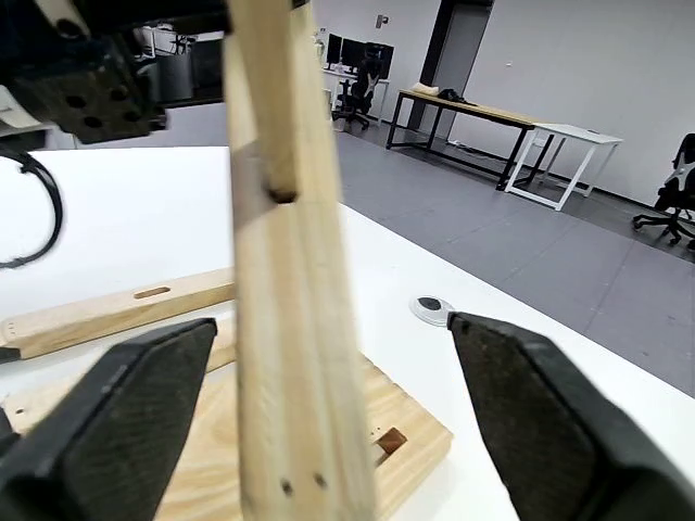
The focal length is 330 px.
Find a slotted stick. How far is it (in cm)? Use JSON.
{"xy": [307, 469], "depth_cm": 7.1}
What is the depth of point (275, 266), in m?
0.09
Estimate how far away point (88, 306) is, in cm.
28.7
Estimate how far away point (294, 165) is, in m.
0.09
